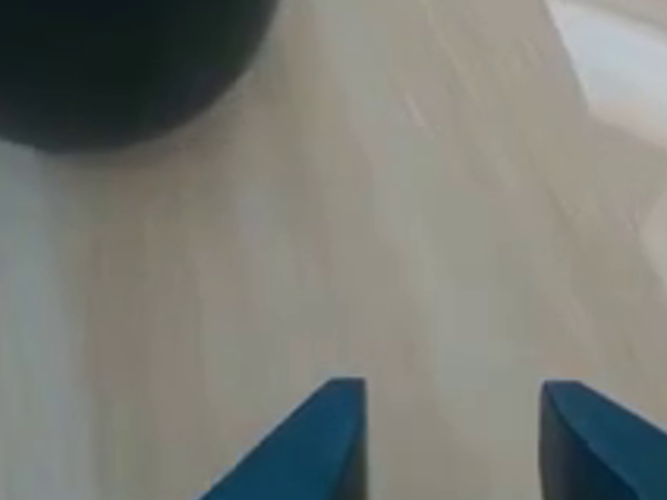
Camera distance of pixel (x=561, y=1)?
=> 17.3 in
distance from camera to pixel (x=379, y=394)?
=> 9.8 in
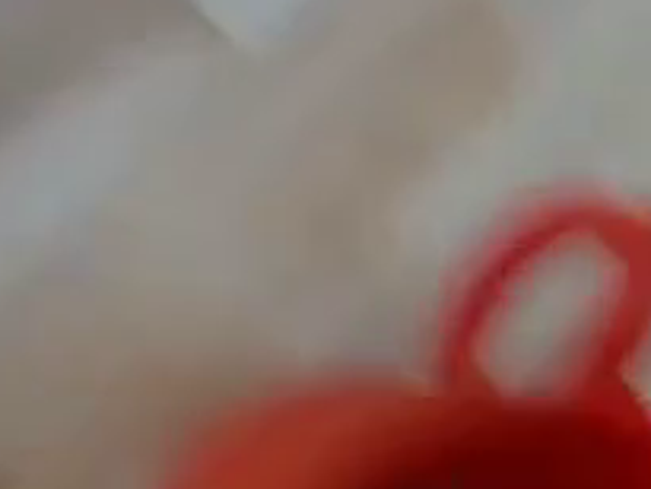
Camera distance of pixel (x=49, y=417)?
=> 7.9 in
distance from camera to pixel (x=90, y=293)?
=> 8.0 in
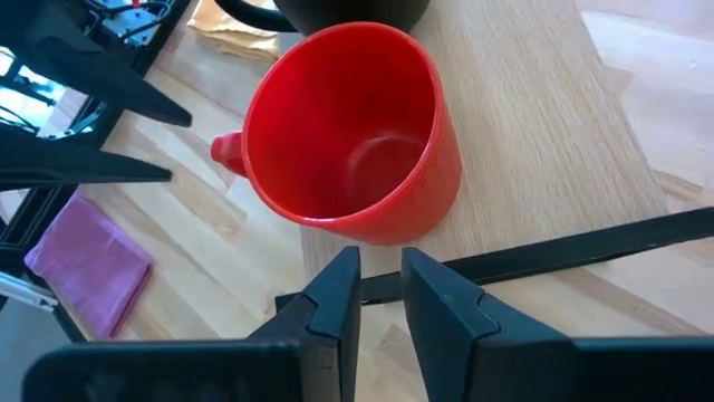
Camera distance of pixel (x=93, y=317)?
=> 19.0 in
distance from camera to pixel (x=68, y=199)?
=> 22.6 in
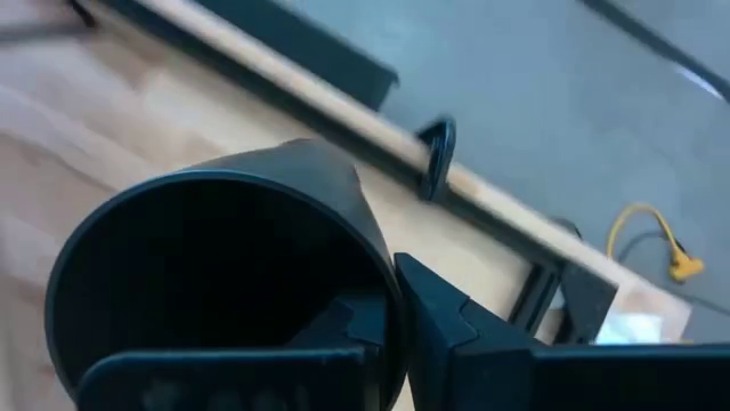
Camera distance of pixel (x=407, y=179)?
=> 13.4 in
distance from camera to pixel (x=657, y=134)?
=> 56.5 in
